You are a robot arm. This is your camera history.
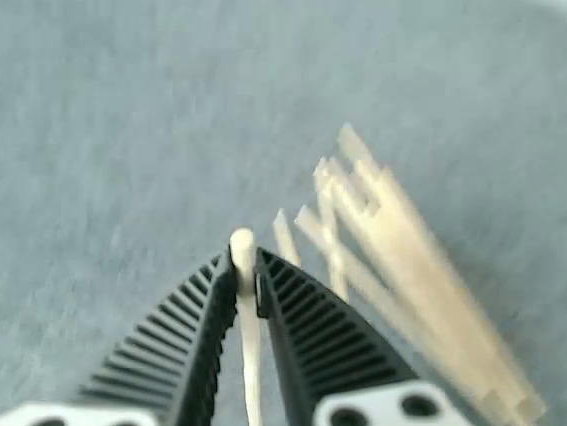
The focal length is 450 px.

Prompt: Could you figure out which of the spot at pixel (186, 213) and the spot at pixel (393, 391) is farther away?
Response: the spot at pixel (186, 213)

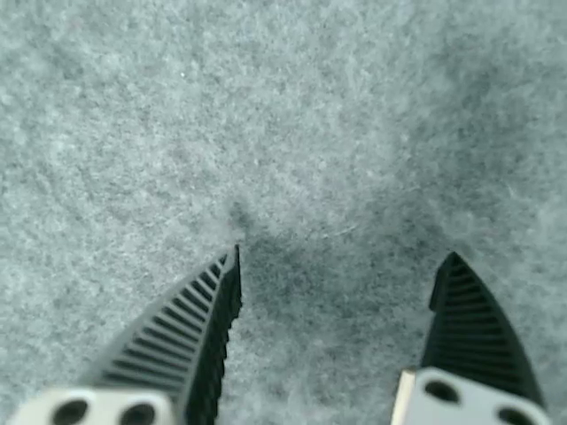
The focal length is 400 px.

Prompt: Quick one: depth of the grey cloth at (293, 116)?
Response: 11.9cm

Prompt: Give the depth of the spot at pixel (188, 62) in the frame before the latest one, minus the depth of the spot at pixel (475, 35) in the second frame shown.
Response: 27.1cm

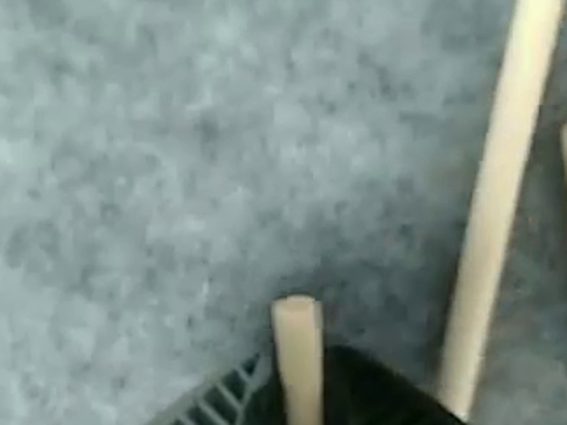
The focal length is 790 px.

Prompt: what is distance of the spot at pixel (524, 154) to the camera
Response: 11.4cm

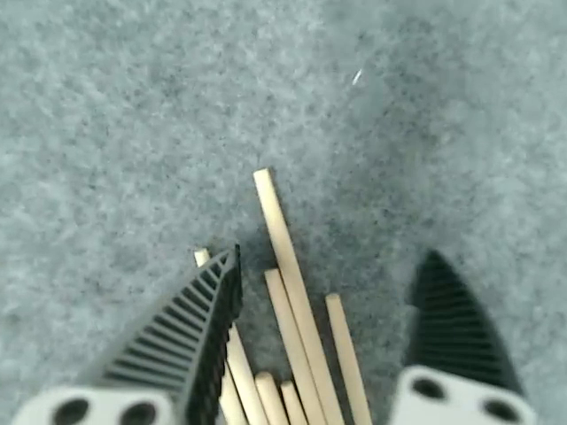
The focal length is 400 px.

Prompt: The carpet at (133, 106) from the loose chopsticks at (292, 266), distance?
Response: 6.6cm

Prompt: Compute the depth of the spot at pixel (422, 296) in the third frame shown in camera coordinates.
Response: 12.4cm

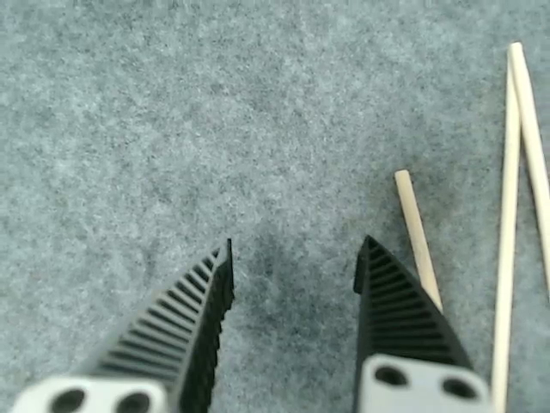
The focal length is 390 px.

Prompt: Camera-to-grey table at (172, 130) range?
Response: 15.5cm

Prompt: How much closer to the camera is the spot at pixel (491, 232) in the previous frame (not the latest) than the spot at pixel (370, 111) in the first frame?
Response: 23.1cm

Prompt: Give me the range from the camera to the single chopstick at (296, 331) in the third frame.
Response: 11.8cm

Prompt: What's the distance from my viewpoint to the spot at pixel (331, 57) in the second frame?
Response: 11.5cm

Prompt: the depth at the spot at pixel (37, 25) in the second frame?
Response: 11.2cm

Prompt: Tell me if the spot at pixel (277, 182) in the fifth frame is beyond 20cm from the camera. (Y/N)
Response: N

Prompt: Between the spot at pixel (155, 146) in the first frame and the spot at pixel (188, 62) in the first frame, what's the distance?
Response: 8.2cm

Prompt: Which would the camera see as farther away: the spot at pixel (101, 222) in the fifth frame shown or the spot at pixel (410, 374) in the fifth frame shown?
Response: the spot at pixel (101, 222) in the fifth frame shown

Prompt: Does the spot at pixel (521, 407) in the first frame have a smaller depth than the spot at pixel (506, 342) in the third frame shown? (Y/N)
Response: N

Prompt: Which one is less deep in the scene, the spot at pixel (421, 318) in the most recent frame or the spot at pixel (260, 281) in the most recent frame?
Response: the spot at pixel (421, 318) in the most recent frame

